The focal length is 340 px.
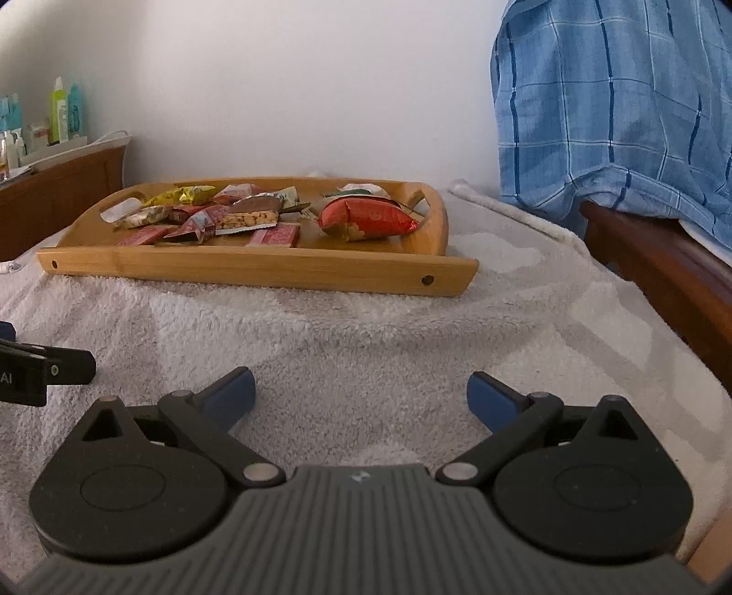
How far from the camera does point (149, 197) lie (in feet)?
1.18

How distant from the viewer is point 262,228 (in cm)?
26.7

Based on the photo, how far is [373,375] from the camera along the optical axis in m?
0.16

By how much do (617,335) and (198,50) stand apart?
83.3cm

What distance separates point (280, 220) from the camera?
292 mm

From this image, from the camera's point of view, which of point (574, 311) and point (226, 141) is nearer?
point (574, 311)

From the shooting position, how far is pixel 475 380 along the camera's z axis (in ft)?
0.42

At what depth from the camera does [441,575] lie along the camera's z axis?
0.03 metres

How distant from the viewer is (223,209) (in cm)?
29.5

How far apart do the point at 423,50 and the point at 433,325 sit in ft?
1.90

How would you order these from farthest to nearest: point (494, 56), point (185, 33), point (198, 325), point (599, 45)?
1. point (185, 33)
2. point (494, 56)
3. point (599, 45)
4. point (198, 325)

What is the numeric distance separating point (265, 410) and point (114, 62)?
3.025 ft

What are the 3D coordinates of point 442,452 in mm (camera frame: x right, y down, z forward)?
(32, 65, 125)

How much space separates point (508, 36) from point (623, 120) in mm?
249

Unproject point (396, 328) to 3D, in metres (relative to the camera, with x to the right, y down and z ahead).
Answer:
(0.018, 0.019, 0.177)

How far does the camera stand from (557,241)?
36.7cm

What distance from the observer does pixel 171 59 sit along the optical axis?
0.54 m

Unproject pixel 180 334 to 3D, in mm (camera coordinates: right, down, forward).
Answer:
(-103, 24, 174)

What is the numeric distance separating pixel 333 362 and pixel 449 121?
22.75 inches

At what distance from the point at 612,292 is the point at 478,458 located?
259 mm

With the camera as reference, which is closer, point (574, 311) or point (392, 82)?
point (574, 311)

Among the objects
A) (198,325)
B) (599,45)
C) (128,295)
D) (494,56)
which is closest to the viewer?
(198,325)
